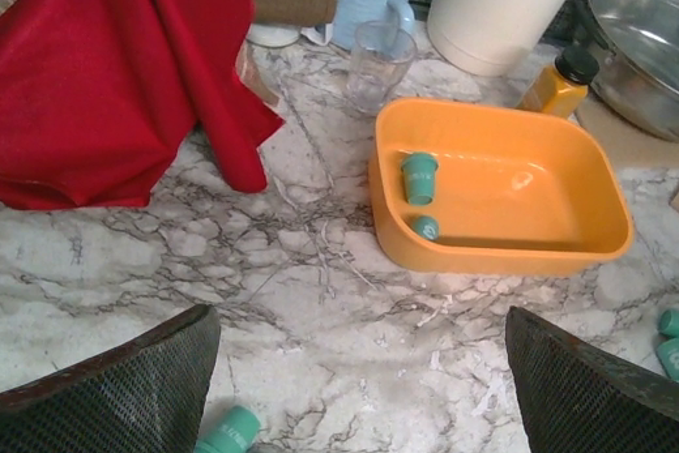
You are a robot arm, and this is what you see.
<question>fingertips to the red cloth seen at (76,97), forward component along the gripper's pointing direction only?
a) 5 inches
b) 10 inches</question>
<answer>b</answer>
<question>Is the red cloth left or right of the gripper, and by how much?
a) right: 9 inches
b) left: 9 inches</question>
<answer>b</answer>
